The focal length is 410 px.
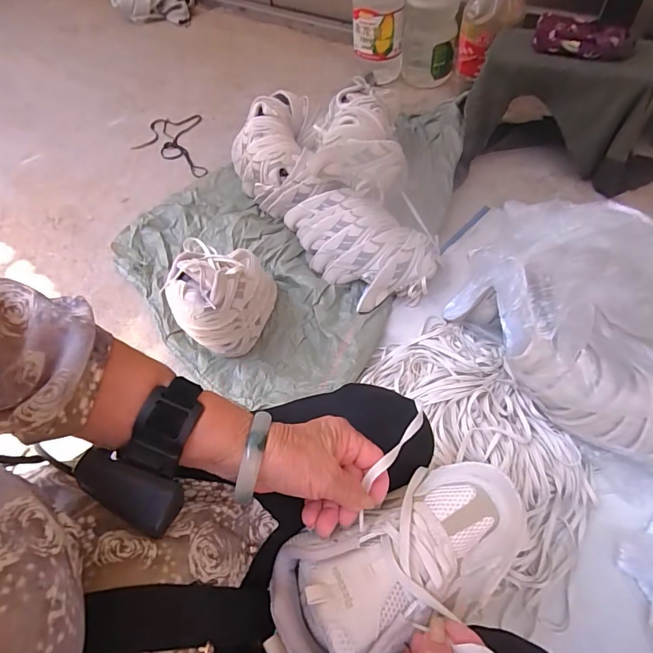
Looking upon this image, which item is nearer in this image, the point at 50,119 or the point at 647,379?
the point at 647,379

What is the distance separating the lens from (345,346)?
2.689 ft

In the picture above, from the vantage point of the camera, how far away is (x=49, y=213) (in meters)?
1.261

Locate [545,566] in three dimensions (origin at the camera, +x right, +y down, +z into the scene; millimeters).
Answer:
(331, 363, 617)

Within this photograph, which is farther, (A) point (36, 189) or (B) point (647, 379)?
(A) point (36, 189)

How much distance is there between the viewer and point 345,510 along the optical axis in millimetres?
320

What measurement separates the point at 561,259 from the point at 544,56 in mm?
583

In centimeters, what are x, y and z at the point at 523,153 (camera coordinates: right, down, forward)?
(53.6, -47.1, 110.9)

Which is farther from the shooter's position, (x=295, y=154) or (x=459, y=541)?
(x=295, y=154)

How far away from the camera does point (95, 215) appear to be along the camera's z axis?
1.207 m

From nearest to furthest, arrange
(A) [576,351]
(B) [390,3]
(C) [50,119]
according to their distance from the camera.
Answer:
(A) [576,351] → (B) [390,3] → (C) [50,119]

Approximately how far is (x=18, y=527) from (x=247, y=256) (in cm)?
70.2

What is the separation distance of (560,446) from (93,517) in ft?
2.147

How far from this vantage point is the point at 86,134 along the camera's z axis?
1522 millimetres

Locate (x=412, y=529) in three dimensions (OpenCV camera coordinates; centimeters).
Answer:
(6.7, 16.0, 32.1)

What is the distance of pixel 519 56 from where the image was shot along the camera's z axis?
945 mm

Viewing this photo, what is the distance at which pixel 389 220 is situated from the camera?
33.65 inches

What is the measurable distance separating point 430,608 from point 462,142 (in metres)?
1.024

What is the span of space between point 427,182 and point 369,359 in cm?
50.7

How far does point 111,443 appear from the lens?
0.927 ft

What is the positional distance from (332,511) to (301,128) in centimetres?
107.3

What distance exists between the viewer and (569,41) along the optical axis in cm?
90.4

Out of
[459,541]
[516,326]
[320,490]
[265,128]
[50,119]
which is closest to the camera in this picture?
[320,490]
